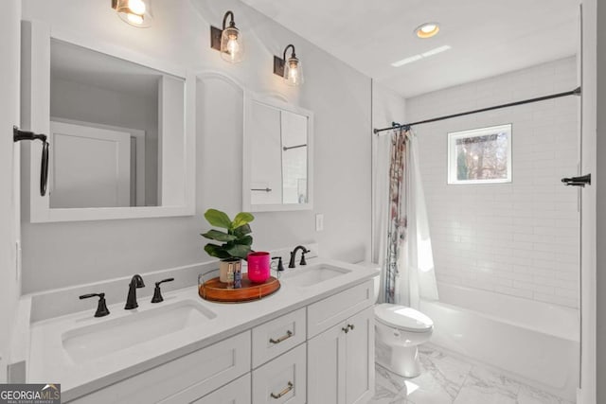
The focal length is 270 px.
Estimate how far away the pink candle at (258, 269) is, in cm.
132.2
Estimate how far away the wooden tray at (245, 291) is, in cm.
119.4
